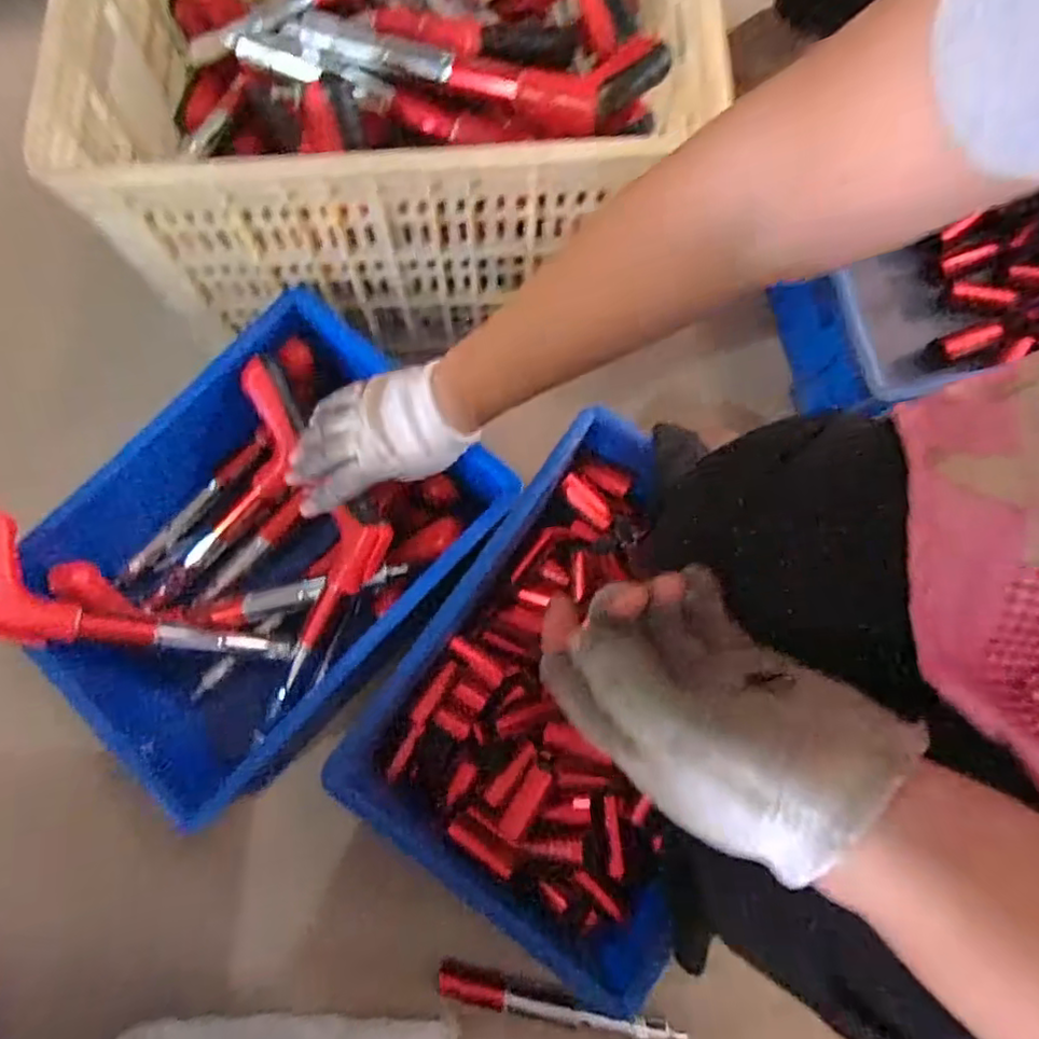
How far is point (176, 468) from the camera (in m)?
0.58
